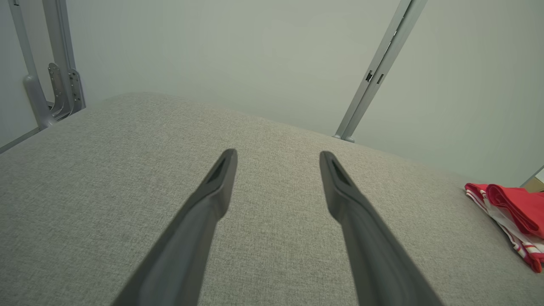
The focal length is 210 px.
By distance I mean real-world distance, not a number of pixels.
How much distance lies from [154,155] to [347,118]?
2.158ft

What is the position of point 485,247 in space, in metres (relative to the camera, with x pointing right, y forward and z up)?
(0.316, 0.293, -0.143)

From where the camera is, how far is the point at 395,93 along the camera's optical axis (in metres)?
0.699

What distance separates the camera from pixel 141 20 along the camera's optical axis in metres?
0.575

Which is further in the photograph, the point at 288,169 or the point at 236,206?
the point at 288,169

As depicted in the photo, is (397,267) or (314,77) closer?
(397,267)

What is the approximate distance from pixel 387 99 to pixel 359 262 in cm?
77.3

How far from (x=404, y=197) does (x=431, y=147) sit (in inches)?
24.76

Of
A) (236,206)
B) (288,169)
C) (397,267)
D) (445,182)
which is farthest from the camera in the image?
(445,182)

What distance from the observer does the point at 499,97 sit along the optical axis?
0.680m

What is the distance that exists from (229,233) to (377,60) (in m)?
0.676

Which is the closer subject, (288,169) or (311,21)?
(288,169)

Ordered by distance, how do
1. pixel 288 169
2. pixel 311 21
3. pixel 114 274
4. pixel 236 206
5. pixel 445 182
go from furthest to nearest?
pixel 311 21 > pixel 445 182 > pixel 288 169 > pixel 236 206 > pixel 114 274

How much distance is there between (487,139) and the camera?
77.3 centimetres

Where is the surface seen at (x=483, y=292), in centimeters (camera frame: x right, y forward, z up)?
(25.1, 23.2, -16.8)

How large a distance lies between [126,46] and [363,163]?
0.731 m

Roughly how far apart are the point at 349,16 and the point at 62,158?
691 mm

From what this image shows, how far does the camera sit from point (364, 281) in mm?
62

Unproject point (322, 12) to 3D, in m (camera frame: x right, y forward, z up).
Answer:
(0.141, 0.571, 0.382)

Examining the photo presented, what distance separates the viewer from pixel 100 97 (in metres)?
0.699

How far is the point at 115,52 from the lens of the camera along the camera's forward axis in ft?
2.038

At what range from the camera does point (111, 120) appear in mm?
306

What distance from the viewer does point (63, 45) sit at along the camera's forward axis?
22.84 inches
